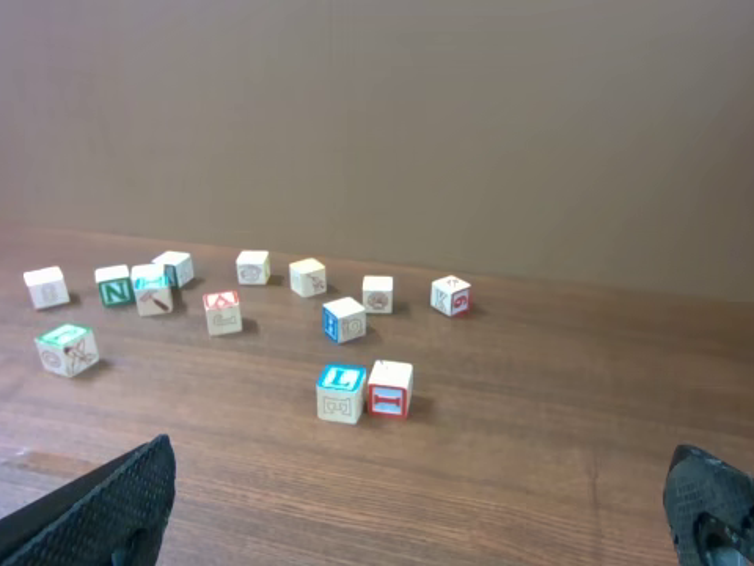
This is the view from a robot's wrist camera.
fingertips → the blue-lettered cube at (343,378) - 29 cm
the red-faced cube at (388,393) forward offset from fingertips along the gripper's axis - 24 cm
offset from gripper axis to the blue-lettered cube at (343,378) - left: 6 cm / down: 15 cm
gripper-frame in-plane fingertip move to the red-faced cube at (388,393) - left: 3 cm / down: 16 cm
